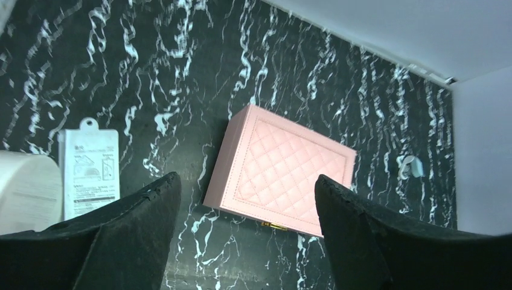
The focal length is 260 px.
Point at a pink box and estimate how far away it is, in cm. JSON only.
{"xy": [276, 154], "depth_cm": 42.3}
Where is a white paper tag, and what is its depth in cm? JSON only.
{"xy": [87, 144], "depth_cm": 40.9}
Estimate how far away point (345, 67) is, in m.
0.668
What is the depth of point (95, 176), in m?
0.404
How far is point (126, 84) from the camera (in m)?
0.451
